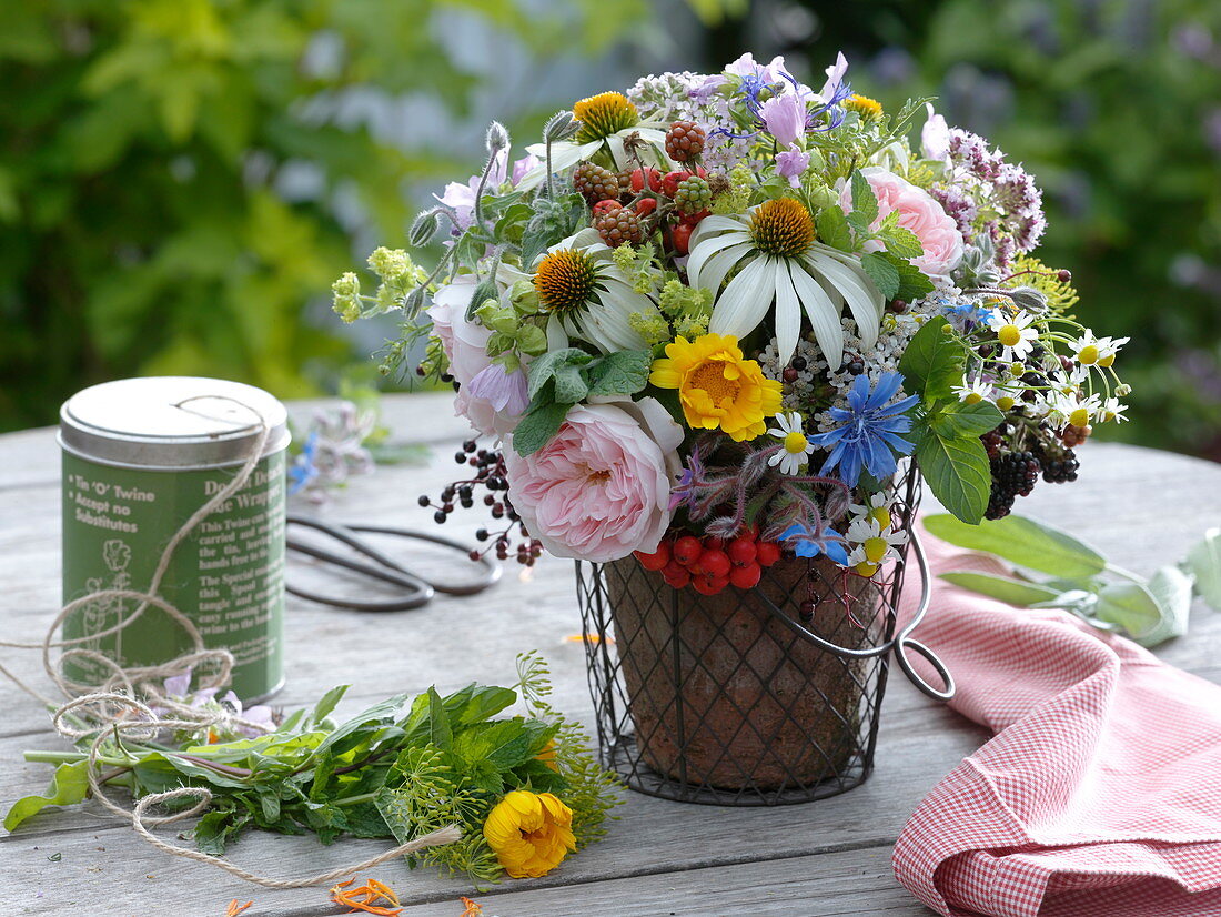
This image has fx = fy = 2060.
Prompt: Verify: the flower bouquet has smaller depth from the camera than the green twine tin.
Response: Yes.

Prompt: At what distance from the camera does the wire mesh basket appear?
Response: Approximately 84.3 cm.

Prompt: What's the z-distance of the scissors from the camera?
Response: Approximately 111.9 cm.

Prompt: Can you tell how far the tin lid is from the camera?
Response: Approximately 89.7 cm.

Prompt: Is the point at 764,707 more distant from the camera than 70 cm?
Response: Yes.

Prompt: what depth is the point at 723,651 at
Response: Approximately 84.1 cm.

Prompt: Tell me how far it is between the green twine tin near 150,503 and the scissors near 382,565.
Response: Approximately 24.5 cm.

